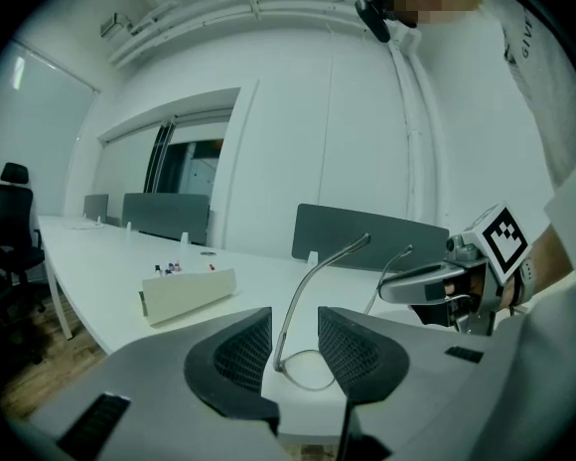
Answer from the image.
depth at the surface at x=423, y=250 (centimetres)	56.4
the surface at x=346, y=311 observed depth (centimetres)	9.2
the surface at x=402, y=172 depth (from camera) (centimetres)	70.8
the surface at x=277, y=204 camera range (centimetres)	76.5
